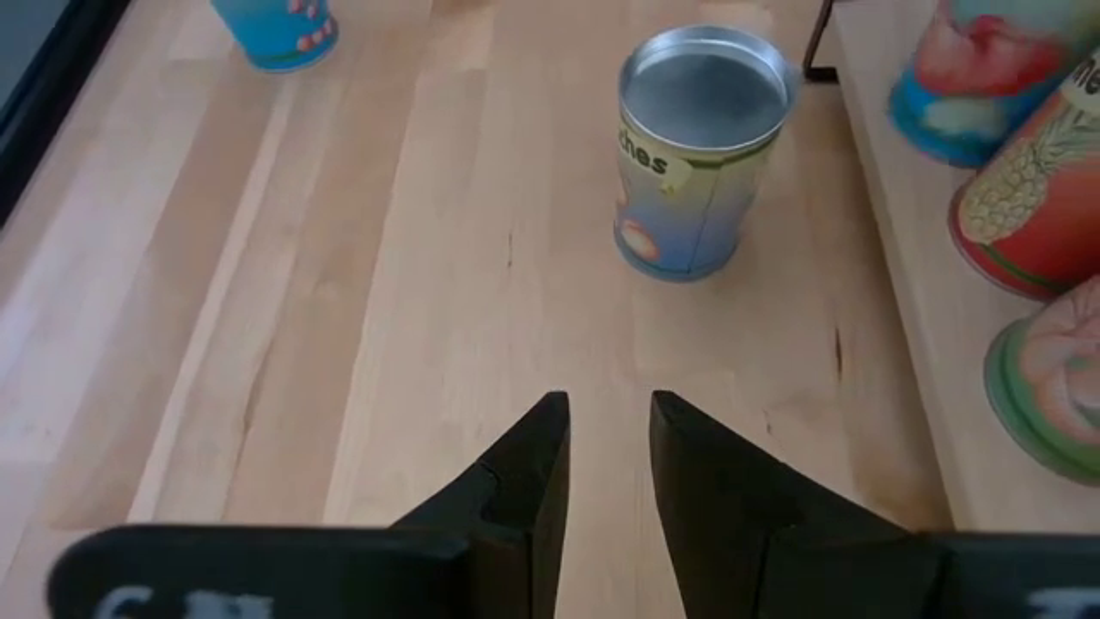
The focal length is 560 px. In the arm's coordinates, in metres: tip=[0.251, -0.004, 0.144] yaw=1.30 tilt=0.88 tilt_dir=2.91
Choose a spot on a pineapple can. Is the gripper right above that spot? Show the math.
Pineapple can: pixel (1025, 208)
Where the gripper would land: (597, 533)
Error right in the picture ≈ 0.160 m
Error up in the picture ≈ 0.095 m
Picture right, in the arm's axes = (cos(yaw), sin(yaw)) = (cos(1.30), sin(1.30)) = (0.267, 0.964)
Picture up, in the arm's axes = (-sin(yaw), cos(yaw)) = (-0.964, 0.267)
Move = error right * picture right + error up * picture up = 0.160 * (0.267, 0.964) + 0.095 * (-0.964, 0.267) = (-0.049, 0.180) m
Goal = tip + move = (0.251, -0.004) + (-0.049, 0.180) = (0.202, 0.176) m
Distance to move = sqrt((-0.049)^2 + 0.180^2) = 0.187 m
Lined up (within 0.02 m)? 0.187 >= 0.02, so no
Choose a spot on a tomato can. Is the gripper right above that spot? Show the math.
Tomato can: pixel (1002, 49)
Where the gripper would land: (597, 533)
Error right in the picture ≈ 0.164 m
Error up in the picture ≈ 0.158 m
Picture right, in the arm's axes = (cos(yaw), sin(yaw)) = (cos(1.30), sin(1.30)) = (0.267, 0.964)
Picture up, in the arm's axes = (-sin(yaw), cos(yaw)) = (-0.964, 0.267)
Move = error right * picture right + error up * picture up = 0.164 * (0.267, 0.964) + 0.158 * (-0.964, 0.267) = (-0.109, 0.200) m
Goal = tip + move = (0.251, -0.004) + (-0.109, 0.200) = (0.142, 0.196) m
Distance to move = sqrt((-0.109)^2 + 0.200^2) = 0.228 m
Lined up (within 0.02 m)? 0.228 >= 0.02, so no
